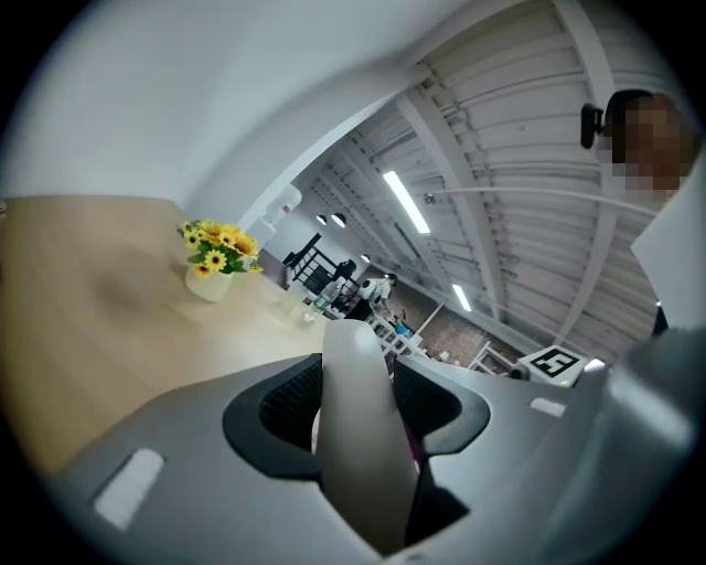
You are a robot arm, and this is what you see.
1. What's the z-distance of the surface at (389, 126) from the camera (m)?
The camera is 1.88 meters from the surface at (389, 126).
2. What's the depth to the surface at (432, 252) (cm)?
Close to 411 centimeters.
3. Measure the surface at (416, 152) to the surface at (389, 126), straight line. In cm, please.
55 centimeters or so.
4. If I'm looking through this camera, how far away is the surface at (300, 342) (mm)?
Depth: 488 millimeters.
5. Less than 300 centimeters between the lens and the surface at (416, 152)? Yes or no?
Yes.
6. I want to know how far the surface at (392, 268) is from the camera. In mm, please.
I'd say 5484 millimeters.
